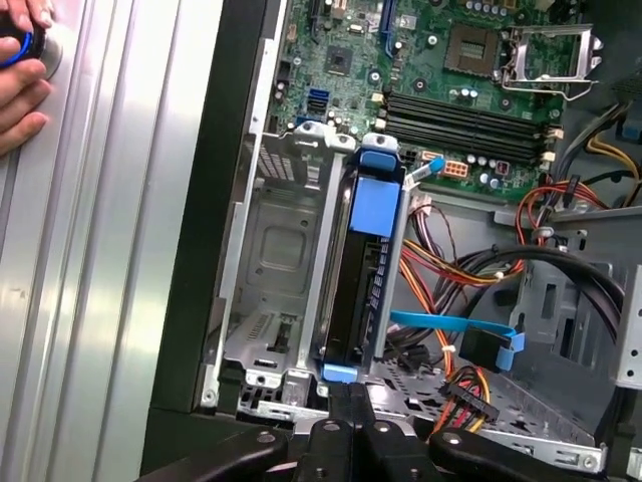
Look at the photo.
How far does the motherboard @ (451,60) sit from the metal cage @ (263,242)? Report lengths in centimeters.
22.3 cm.

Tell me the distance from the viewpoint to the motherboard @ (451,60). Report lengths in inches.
13.1 in.

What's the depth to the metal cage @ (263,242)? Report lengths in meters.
0.346 m.

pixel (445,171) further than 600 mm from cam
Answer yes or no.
No.

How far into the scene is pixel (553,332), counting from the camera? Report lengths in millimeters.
295 mm.

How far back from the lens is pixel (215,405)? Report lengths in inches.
7.2 in.

